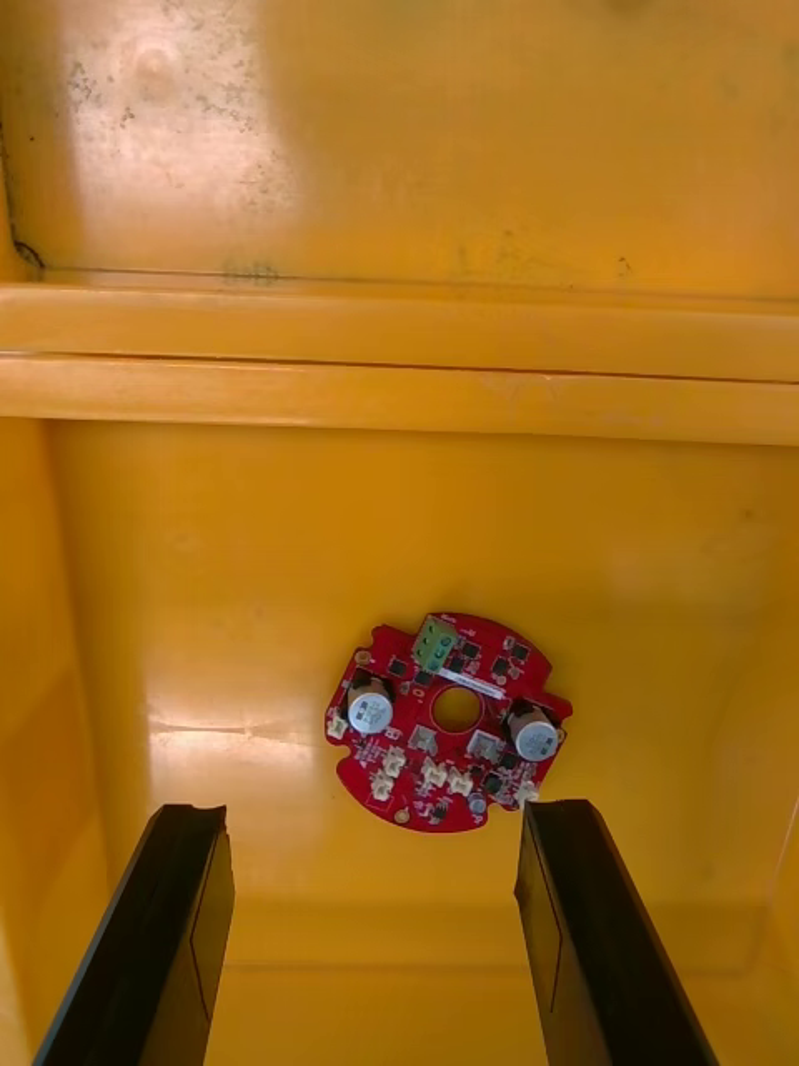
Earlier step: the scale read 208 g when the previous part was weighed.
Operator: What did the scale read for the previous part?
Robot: The scale read 208 g.
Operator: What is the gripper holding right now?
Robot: The gripper is open and isn't holding anything.
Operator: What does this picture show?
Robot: A red, roughly round circuit board with a hole in its middle lies in a yellow-orange bin, with two dark gripper fingers at the bottom of the view.
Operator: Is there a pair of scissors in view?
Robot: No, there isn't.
Operator: What's the minimum gripper opening that fits around the board at 448,722? Give it in mm. No need to be exact.
Robot: 90 millimetres.
